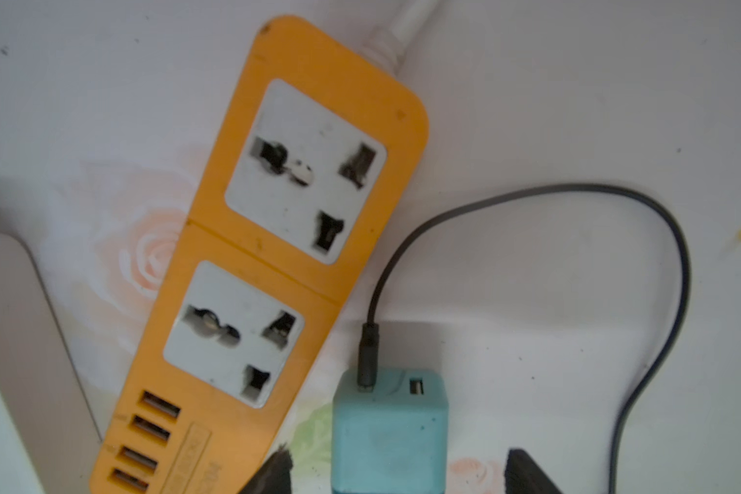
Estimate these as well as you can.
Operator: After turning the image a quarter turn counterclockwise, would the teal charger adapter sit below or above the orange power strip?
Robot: above
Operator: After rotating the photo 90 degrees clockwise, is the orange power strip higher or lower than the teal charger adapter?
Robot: higher
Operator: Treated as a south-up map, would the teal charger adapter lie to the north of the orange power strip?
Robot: yes
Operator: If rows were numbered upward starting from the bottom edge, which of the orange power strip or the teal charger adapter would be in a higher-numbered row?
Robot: the orange power strip
